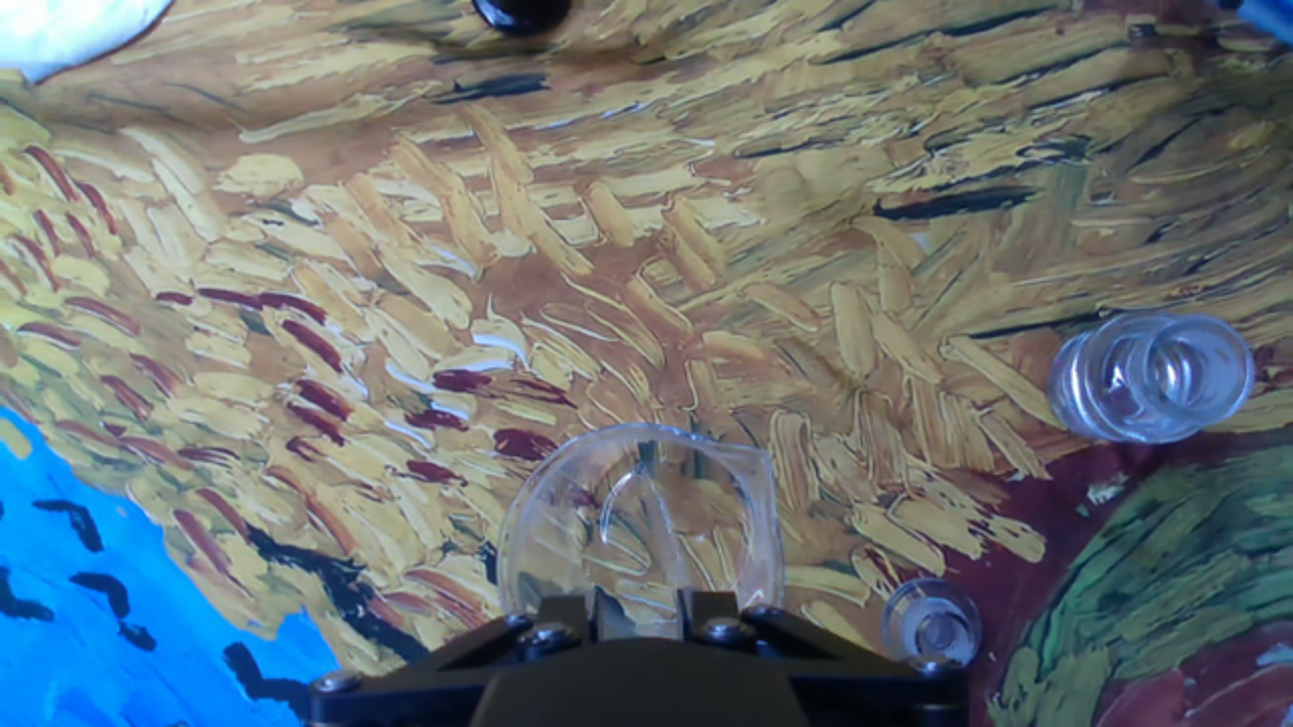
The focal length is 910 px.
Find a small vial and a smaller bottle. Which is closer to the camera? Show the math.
Small vial: pixel (932, 627), depth ~ 35.8 cm
Smaller bottle: pixel (1152, 376), depth ~ 29.8 cm
Comparison: 29.8 < 35.8
Closer to the camera: smaller bottle
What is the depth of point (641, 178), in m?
0.390
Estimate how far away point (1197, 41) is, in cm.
37.3
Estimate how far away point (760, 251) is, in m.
0.383
